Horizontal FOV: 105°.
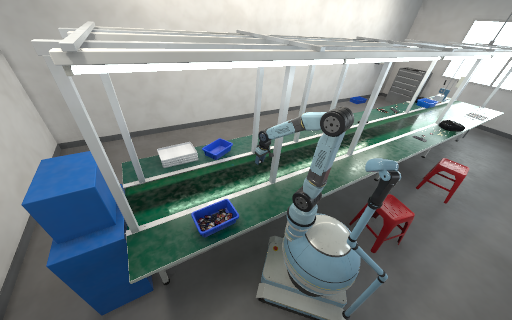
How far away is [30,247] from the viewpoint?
5.886 feet

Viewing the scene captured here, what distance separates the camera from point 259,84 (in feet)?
5.135

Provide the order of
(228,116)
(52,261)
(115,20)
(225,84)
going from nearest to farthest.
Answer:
(52,261), (115,20), (225,84), (228,116)

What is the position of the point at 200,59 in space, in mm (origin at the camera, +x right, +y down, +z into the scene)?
(-191, -345, 676)

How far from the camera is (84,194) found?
3.358 feet

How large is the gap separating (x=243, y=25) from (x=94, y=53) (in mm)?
3461

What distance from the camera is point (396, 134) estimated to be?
2.563 m

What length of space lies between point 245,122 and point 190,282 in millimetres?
3181

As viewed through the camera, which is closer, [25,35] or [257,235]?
[257,235]

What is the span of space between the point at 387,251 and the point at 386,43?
6.670 feet

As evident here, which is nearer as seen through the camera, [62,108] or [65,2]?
[65,2]

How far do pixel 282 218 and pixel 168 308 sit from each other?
1318 millimetres

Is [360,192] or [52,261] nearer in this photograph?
[52,261]

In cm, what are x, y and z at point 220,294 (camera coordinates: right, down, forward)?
(-28.9, 109.7, 160.4)

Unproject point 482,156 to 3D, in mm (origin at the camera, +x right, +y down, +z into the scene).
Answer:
(4361, -67, 3787)

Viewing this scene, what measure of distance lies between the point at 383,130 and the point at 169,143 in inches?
128.51

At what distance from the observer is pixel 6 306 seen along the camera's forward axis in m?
1.435

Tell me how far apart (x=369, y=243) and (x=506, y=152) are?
175.33 inches

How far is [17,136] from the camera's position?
2097mm

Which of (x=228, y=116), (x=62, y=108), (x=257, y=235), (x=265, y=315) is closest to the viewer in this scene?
(x=265, y=315)

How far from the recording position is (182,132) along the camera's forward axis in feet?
12.100

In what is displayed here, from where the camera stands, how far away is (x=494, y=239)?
7.355 feet

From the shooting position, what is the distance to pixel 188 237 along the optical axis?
118.0cm
